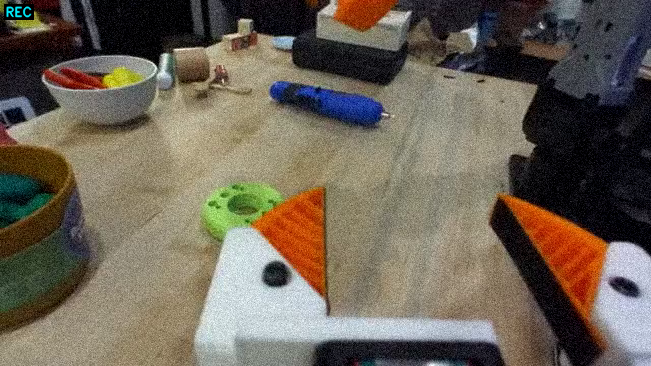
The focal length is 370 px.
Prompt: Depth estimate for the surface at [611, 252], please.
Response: 0.152 metres

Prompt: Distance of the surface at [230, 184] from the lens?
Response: 0.434 metres

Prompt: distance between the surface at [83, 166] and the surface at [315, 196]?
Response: 0.431 metres

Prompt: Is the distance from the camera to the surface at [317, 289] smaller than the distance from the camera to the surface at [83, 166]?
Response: yes

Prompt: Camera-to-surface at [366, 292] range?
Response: 0.349 metres

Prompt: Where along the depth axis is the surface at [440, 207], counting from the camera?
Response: 0.461 metres

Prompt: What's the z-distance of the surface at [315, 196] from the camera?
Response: 0.177 metres

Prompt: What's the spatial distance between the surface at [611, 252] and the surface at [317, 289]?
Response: 0.123 metres

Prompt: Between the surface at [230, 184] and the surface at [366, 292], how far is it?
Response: 0.200 metres

